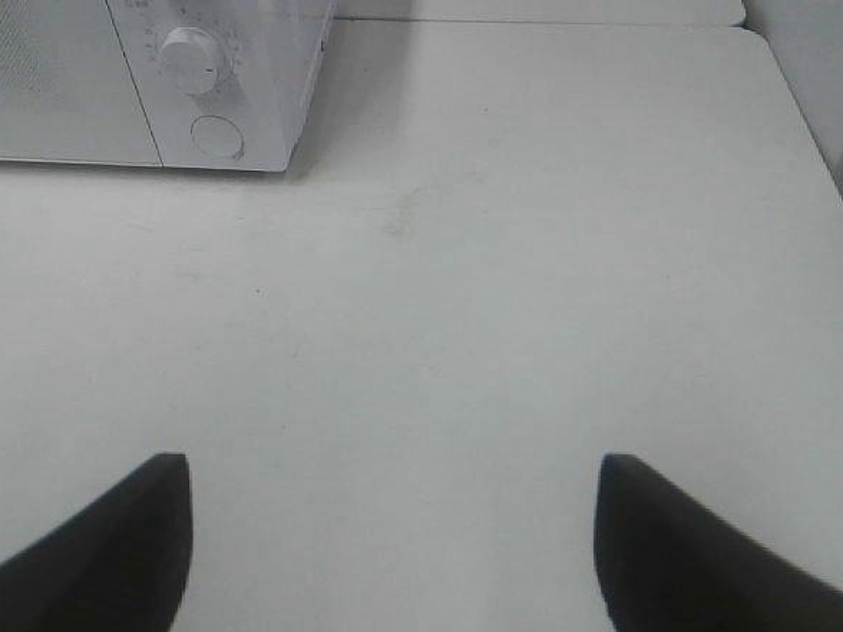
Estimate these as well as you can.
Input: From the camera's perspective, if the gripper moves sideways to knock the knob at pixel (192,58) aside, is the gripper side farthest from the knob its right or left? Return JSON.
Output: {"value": "right"}
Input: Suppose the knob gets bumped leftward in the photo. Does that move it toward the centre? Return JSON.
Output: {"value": "no"}
